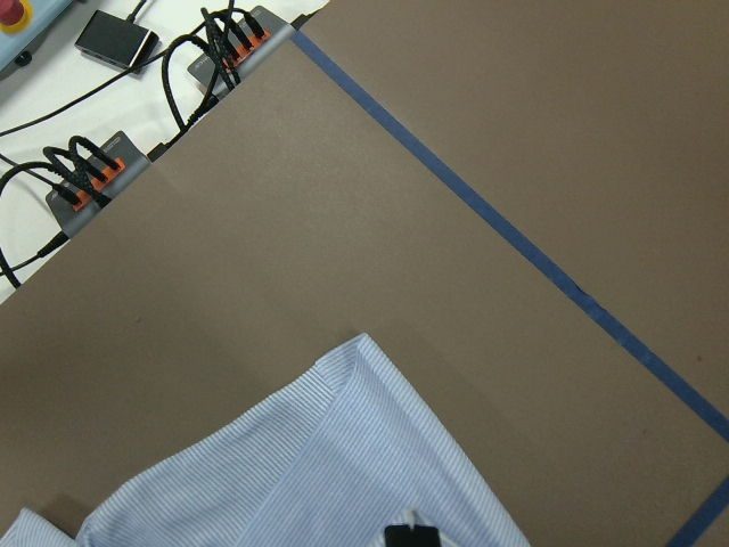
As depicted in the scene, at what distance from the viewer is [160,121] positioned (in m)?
0.499

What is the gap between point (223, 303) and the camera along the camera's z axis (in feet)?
1.143

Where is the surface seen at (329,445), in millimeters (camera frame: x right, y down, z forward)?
(-22, 104, 318)

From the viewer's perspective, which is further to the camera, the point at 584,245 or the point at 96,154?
the point at 96,154

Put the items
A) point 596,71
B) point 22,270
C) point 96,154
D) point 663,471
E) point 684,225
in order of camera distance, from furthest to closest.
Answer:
point 22,270 > point 96,154 > point 596,71 > point 684,225 > point 663,471

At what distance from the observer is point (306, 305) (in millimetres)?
342

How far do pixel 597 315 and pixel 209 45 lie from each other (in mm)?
357

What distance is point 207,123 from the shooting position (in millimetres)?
379

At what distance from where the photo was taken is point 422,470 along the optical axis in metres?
0.304

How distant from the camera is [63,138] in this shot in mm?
507

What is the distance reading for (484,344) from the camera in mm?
325

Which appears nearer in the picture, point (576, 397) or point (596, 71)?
point (576, 397)

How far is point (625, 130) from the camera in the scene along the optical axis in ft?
1.139

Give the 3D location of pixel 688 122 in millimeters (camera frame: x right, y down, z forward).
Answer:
(211, -98, 344)

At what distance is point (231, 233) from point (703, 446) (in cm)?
31.7

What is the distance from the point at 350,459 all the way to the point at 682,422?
0.641 ft

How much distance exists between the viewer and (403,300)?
33.7 centimetres

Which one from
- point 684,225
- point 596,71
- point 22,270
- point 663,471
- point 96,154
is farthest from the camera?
point 22,270

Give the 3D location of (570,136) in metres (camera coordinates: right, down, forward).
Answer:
(0.136, -0.090, 0.350)

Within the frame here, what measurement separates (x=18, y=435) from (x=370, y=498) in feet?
0.763

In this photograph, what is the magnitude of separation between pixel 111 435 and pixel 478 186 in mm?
287

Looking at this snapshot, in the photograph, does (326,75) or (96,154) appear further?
(96,154)

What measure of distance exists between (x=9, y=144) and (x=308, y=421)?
0.420 metres
